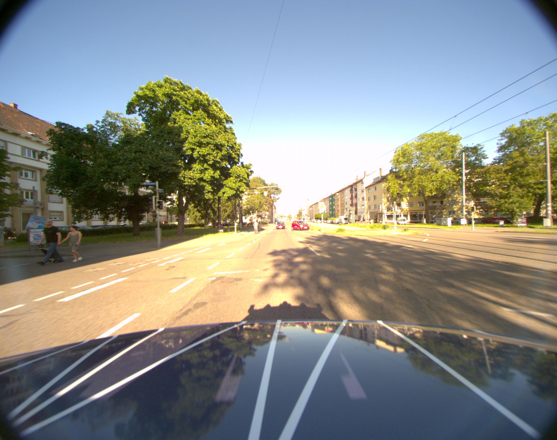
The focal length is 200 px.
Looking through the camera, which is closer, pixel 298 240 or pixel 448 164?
pixel 298 240

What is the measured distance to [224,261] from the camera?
26.7 feet

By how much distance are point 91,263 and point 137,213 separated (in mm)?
15073

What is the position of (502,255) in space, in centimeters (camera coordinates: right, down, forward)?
(882, 131, 776)

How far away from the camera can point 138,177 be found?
13354 mm

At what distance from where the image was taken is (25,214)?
29730 mm

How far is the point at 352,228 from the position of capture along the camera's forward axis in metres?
29.5

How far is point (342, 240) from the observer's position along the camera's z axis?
45.5 feet

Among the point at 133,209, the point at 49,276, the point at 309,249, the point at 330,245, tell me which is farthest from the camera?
the point at 133,209

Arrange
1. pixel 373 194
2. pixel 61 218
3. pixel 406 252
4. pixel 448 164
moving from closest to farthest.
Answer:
pixel 406 252, pixel 61 218, pixel 448 164, pixel 373 194

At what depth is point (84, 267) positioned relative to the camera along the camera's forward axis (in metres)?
7.70

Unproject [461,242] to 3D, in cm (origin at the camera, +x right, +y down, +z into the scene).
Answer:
(1084, 121, 1163)

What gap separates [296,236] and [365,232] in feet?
23.6

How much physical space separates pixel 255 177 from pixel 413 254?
140ft

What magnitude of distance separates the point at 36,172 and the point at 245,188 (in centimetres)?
3693

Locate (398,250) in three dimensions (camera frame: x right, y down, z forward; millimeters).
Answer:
(5645, 1353, 9278)

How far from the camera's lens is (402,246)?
10.6 metres

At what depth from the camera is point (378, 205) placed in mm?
59783

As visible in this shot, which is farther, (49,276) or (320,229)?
(320,229)

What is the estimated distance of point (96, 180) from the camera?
572 inches

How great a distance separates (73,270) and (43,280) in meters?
1.38

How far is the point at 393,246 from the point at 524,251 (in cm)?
498
